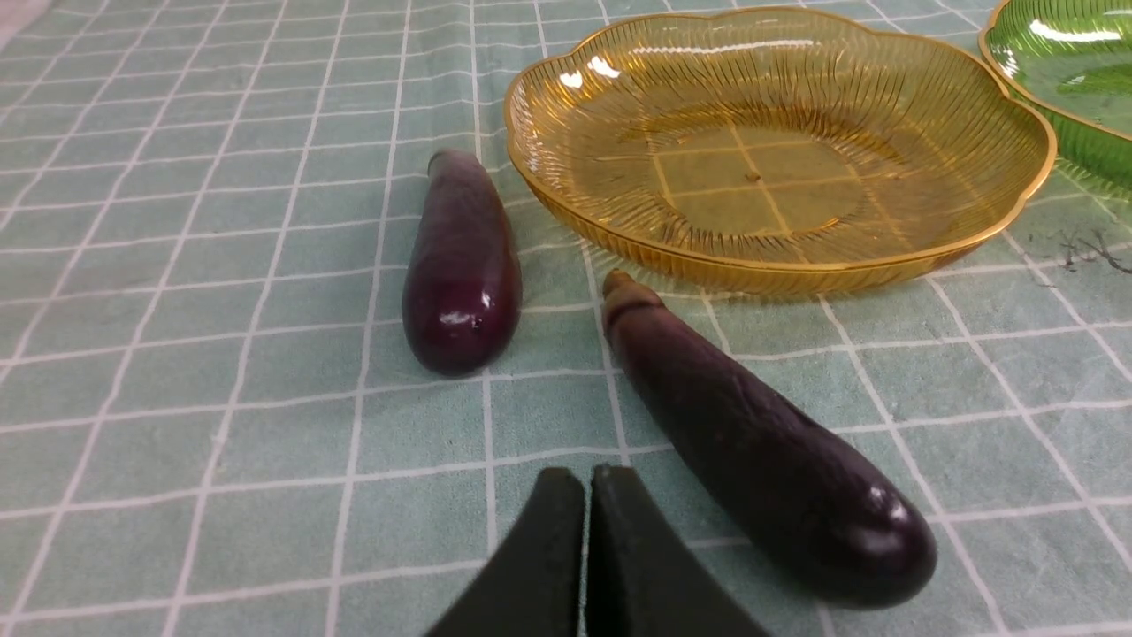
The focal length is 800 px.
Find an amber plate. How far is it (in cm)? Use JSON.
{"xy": [783, 151], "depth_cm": 41.4}
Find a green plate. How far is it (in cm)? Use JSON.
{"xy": [1055, 42], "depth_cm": 45.1}
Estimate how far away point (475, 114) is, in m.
0.46
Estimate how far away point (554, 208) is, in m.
0.34
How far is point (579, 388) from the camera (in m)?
0.29
